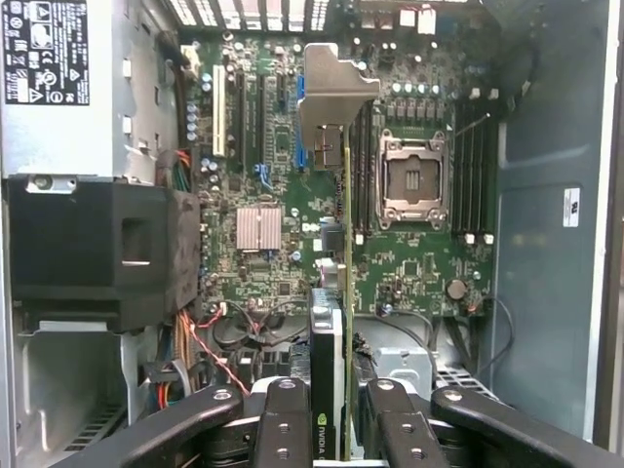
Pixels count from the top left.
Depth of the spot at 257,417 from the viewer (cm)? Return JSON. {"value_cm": 9.7}
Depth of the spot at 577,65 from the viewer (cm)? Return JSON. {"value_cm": 29.1}
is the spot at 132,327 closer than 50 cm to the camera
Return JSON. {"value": true}
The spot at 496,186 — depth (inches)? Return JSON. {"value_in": 15.7}
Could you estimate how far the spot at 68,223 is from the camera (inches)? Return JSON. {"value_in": 9.4}
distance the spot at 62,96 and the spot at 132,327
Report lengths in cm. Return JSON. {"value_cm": 15.3}
